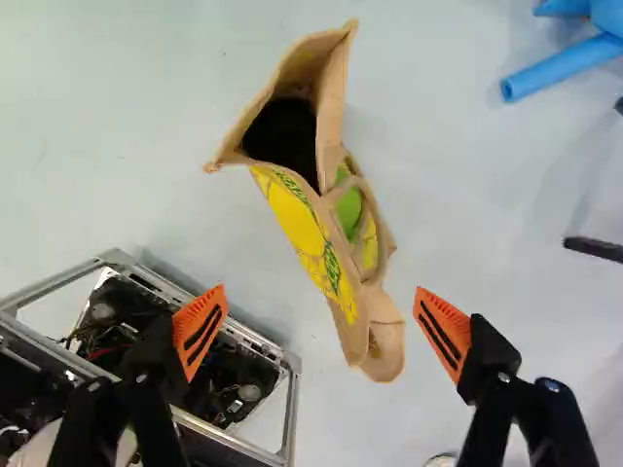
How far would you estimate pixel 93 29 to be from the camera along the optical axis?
0.477 metres

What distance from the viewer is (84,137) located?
54.2cm

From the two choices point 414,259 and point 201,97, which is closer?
point 201,97

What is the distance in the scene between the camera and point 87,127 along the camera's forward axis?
53.6 cm

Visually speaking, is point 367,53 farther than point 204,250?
No

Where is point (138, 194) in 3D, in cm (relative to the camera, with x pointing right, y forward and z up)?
(-46.3, 58.3, 12.4)

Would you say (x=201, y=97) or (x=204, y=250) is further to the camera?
(x=204, y=250)

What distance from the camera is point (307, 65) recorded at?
268 millimetres

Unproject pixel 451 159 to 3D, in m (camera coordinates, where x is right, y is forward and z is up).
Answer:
(0.324, 0.575, 0.209)

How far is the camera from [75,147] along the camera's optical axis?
0.547 metres

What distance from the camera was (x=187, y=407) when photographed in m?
0.507

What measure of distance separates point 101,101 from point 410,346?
1.058 metres

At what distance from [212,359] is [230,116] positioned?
0.586 m

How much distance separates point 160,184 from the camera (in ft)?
1.897

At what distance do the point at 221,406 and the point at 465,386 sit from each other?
25.68 inches

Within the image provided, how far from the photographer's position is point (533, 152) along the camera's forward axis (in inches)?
22.73

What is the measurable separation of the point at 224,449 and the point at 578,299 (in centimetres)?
104.4

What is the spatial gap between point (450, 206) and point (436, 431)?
0.844 meters

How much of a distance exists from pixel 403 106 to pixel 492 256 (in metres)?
0.478

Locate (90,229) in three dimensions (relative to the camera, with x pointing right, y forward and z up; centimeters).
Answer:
(-61.3, 60.3, 3.7)

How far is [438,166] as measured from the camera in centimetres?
57.9
